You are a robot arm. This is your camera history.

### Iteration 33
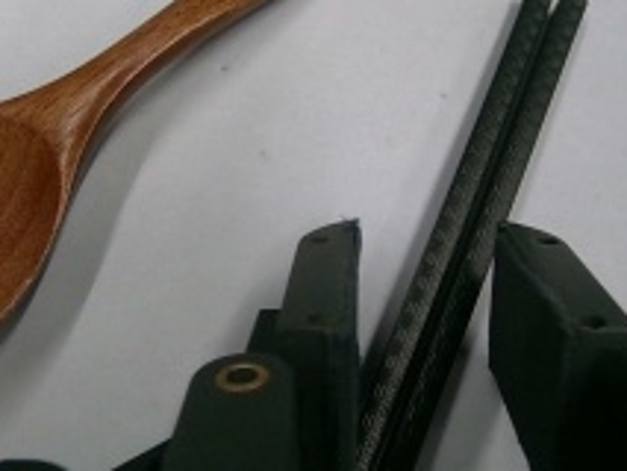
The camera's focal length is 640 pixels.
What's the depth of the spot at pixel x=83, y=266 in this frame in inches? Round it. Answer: 5 inches

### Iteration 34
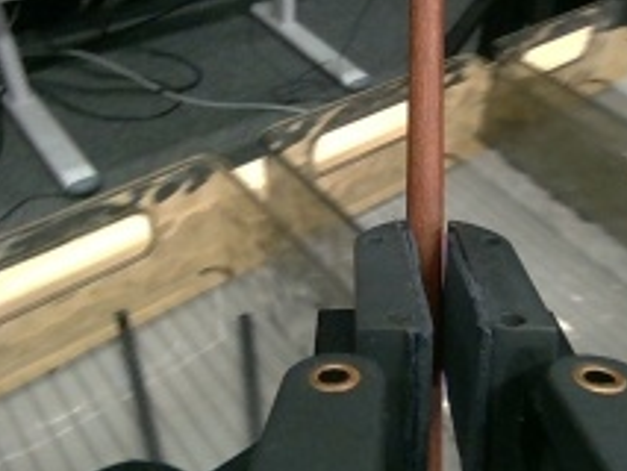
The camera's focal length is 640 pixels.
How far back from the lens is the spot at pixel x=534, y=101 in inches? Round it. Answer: 14 inches
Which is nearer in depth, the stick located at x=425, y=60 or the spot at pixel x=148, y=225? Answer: The stick located at x=425, y=60
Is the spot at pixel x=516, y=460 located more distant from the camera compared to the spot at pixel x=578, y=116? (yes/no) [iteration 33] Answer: No
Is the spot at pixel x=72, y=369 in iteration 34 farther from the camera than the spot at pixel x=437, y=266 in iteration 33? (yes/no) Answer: Yes

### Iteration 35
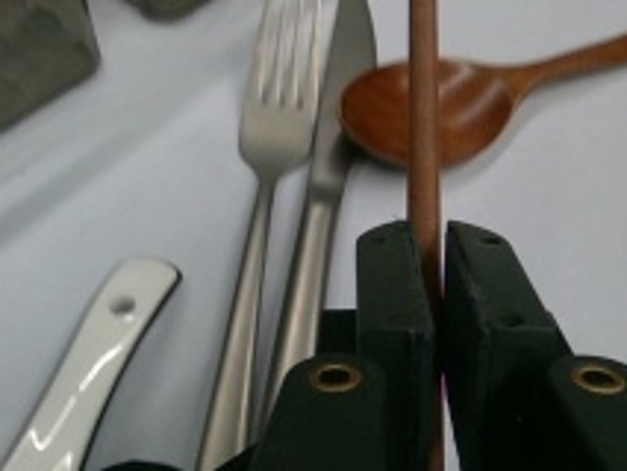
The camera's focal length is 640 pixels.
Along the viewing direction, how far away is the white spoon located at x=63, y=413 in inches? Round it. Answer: 6 inches
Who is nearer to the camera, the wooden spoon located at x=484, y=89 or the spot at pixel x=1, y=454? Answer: The spot at pixel x=1, y=454
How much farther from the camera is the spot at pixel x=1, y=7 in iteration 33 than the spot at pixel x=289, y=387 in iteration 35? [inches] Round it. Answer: 3 inches

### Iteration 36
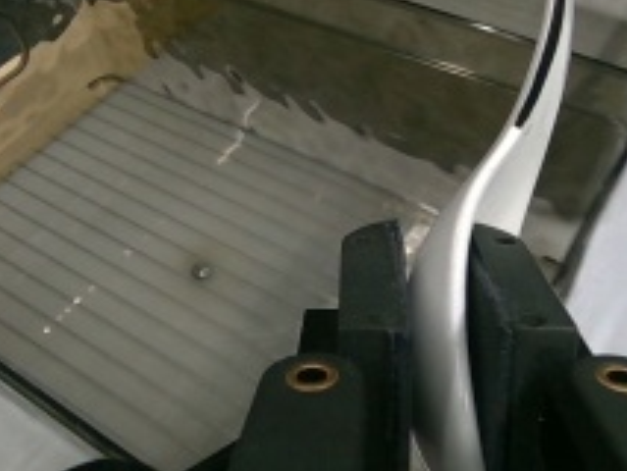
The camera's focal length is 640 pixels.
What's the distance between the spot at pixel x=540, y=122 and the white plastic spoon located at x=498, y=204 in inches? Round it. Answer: 1 inch
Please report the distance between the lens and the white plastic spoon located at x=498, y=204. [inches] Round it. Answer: 4 inches
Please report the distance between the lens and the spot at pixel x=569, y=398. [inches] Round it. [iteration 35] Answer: 3 inches
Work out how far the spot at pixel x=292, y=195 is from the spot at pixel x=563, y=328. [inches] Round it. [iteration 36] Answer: 8 inches
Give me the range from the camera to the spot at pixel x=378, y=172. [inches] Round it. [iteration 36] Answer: 11 inches
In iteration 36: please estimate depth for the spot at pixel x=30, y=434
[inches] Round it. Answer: 9 inches
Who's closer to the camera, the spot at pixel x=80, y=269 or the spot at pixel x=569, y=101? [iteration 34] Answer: The spot at pixel x=80, y=269
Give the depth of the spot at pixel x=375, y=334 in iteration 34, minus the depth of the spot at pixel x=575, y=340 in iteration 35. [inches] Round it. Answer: -4 inches
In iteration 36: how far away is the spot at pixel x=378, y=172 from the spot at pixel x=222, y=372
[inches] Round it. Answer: 4 inches
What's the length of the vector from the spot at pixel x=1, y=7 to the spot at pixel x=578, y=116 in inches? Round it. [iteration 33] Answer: 5 inches
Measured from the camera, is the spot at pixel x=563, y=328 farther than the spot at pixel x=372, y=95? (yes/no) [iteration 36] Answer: No
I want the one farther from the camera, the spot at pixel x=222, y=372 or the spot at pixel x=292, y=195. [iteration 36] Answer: The spot at pixel x=292, y=195
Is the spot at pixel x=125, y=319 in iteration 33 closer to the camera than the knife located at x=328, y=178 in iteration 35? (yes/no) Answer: Yes
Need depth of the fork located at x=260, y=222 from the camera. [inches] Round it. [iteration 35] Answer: 7 inches
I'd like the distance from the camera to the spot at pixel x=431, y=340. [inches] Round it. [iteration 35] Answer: 3 inches
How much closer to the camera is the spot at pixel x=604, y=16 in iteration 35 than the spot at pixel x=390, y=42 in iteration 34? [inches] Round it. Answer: 63 inches
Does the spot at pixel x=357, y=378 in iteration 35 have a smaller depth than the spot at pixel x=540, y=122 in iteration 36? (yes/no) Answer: Yes
